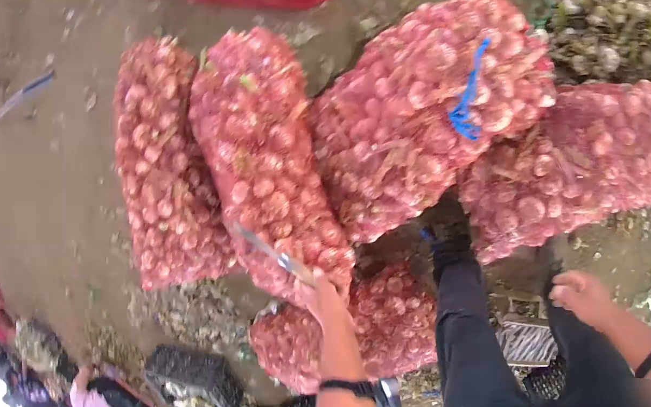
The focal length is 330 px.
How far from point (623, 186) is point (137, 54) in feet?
4.28

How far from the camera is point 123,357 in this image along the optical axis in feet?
5.08

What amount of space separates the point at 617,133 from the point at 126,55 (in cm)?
125.2

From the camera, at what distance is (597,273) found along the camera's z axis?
0.98 metres

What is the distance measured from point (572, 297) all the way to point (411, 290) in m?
0.58

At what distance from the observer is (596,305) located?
0.37 m

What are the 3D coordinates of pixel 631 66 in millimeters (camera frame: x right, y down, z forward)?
(810, -352, 546)

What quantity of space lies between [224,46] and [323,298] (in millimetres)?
575

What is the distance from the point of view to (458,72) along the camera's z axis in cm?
56.8

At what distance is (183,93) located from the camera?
779 millimetres

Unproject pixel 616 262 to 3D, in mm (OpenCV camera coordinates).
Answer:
(1163, 295, 963)

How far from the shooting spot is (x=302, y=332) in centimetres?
104.3

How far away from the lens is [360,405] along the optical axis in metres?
0.41

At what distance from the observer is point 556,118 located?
58.9cm

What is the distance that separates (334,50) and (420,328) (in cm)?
84.1

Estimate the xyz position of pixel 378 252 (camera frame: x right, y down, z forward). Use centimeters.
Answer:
(16.9, 15.9, 106.7)

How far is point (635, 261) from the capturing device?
0.96 m
